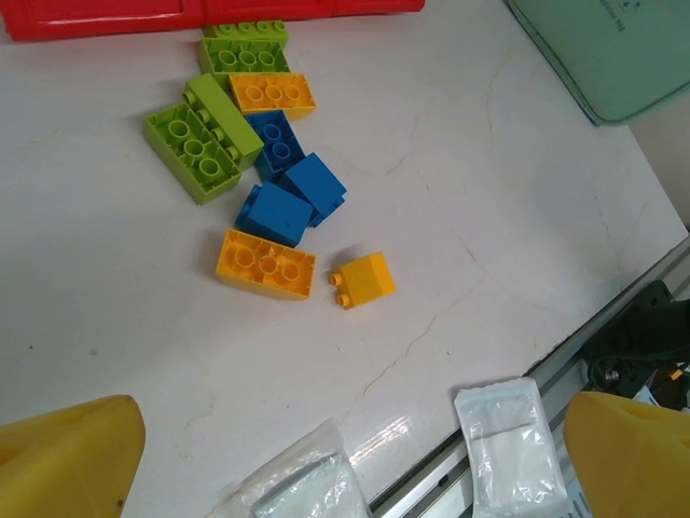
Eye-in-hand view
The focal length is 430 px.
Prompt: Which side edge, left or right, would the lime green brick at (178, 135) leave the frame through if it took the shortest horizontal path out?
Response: left

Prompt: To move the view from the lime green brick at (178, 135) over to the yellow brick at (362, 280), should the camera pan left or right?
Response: right

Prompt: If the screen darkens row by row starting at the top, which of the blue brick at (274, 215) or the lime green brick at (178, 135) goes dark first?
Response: the lime green brick

